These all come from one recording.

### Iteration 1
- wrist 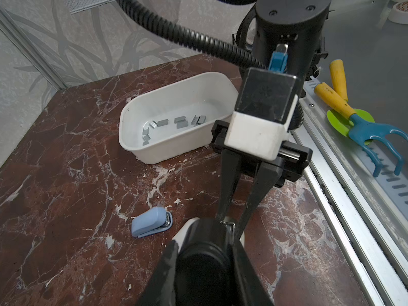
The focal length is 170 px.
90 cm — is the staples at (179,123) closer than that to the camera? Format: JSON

{"result": true}


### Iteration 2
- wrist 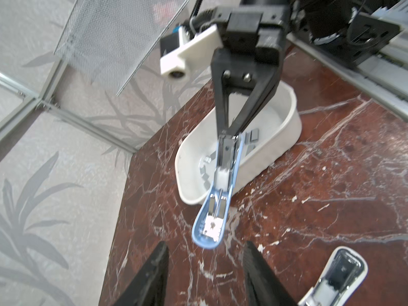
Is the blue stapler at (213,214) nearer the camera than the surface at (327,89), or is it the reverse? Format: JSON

{"result": "blue stapler at (213,214)"}

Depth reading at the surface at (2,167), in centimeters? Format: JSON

{"result_cm": 49.1}

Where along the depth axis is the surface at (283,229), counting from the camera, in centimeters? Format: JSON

{"result_cm": 23.4}


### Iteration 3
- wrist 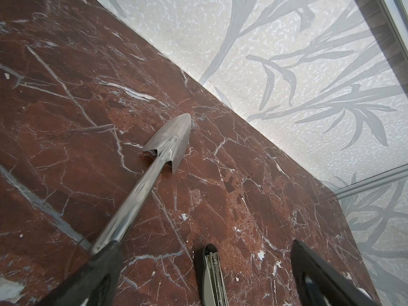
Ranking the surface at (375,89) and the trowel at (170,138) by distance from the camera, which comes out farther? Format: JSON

{"result": "surface at (375,89)"}

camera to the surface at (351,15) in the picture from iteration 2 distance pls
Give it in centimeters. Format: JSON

{"result_cm": 28.2}

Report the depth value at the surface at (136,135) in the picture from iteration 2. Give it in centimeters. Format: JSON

{"result_cm": 82.0}

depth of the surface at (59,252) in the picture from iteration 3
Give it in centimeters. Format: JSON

{"result_cm": 16.6}

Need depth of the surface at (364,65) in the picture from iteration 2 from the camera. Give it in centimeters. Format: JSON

{"result_cm": 25.6}

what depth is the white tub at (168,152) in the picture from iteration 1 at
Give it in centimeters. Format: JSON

{"result_cm": 33.6}

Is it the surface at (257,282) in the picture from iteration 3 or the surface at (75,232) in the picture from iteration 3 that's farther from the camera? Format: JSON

{"result": "surface at (257,282) in the picture from iteration 3"}

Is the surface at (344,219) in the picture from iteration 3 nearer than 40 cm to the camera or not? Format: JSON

{"result": false}

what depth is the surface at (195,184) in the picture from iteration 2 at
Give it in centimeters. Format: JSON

{"result_cm": 37.0}

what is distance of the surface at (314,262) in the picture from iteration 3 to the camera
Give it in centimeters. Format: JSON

{"result_cm": 7.3}

